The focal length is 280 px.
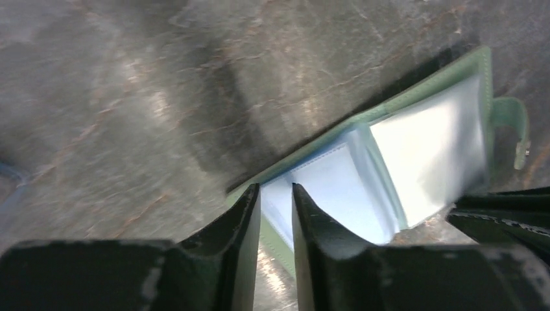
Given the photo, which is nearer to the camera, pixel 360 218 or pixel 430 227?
pixel 360 218

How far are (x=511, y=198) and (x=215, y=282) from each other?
0.19 meters

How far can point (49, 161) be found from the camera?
0.434 feet

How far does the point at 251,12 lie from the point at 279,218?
113mm

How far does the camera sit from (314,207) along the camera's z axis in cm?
10.8

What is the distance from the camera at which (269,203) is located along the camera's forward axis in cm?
16.6

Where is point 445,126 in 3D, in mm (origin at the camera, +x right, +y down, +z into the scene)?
(98, -18, 164)

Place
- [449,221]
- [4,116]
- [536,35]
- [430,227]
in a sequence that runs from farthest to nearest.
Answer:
[430,227], [449,221], [536,35], [4,116]

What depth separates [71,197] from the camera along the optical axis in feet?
0.47

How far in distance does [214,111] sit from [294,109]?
1.59 inches

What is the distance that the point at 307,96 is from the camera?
0.472 feet

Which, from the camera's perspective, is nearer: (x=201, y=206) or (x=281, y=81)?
(x=281, y=81)

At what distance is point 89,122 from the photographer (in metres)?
0.13

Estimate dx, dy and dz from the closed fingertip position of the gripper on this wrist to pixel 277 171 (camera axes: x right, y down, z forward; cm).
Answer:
(0.1, -1.0, 1.0)

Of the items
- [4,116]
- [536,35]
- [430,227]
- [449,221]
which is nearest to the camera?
[4,116]

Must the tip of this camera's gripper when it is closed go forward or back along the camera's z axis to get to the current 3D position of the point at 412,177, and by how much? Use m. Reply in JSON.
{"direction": "forward", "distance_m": 0.025}

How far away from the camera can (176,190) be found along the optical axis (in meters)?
0.15

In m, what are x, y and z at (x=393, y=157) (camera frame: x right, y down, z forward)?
(0.067, 0.001, 0.165)

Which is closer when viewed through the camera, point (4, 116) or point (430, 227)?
point (4, 116)

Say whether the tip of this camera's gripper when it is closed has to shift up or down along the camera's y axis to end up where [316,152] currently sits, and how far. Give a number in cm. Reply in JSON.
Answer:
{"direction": "up", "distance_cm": 2.1}

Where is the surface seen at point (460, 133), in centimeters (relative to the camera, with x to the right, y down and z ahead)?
(10.9, -1.4, 16.8)

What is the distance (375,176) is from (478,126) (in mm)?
72

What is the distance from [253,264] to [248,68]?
86 millimetres

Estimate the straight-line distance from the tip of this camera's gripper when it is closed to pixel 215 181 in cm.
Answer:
3.5

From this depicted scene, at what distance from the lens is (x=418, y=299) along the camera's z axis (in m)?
0.03

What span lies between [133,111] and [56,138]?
0.04 metres

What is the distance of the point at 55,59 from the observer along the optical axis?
0.11 meters
